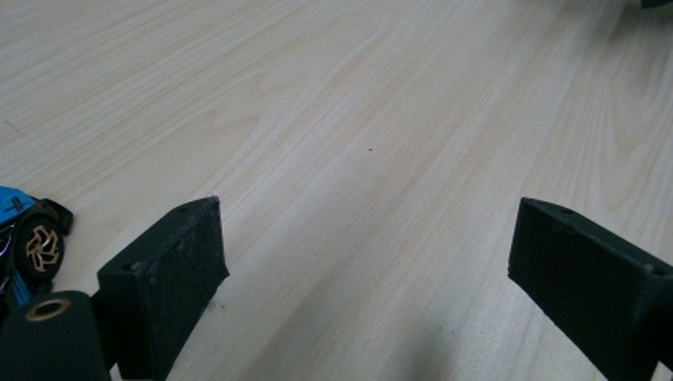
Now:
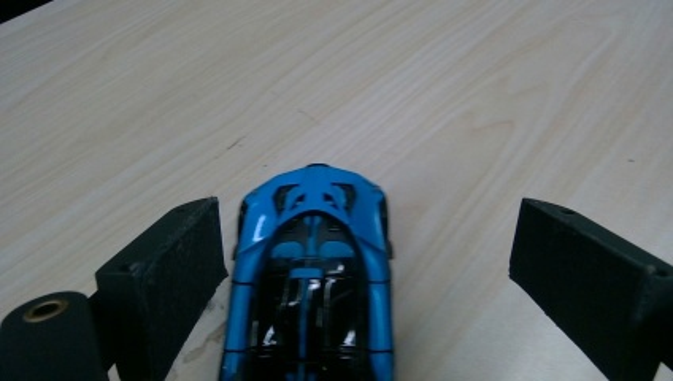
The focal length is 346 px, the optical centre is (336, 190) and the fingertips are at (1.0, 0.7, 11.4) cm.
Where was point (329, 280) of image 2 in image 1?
out of view
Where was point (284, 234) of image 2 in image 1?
out of view
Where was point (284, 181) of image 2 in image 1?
out of view
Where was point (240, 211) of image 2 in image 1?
out of view
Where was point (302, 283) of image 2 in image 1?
out of view
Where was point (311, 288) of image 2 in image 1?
out of view
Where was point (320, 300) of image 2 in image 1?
out of view
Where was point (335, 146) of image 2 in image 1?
[36, 161]
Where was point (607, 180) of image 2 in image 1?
[342, 172]
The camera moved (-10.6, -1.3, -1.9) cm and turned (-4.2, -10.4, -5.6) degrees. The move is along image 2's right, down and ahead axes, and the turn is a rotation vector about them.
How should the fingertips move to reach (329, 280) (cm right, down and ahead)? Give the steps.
Same point in image 1: out of view, so can't triangulate
Depth by eye: about 12.7 cm
Right of the camera = (x - centre x) * depth / focal length = (329 - 336) * 12.7 / 346 = -0.3 cm
Down from the camera = (y - centre y) * depth / focal length = (280 - 190) * 12.7 / 346 = 3.3 cm
Offset = (right, down, depth) - fingertips = (-0.3, 3.3, 12.7) - (1.0, 0.7, 11.4) = (-1.3, 2.6, 1.3) cm
If I closed now, would that point be between the fingertips? no
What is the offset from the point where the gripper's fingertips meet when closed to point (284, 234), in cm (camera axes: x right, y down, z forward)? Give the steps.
Same point in image 1: out of view, so can't triangulate
Depth by eye: about 14.5 cm
Right of the camera = (x - centre x) * depth / focal length = (284 - 336) * 14.5 / 346 = -2.2 cm
Down from the camera = (y - centre y) * depth / focal length = (234 - 190) * 14.5 / 346 = 1.8 cm
Offset = (right, down, depth) - fingertips = (-2.2, 1.8, 14.5) - (1.0, 0.7, 11.4) = (-3.2, 1.1, 3.1) cm
If I closed now, would that point be between the fingertips? no
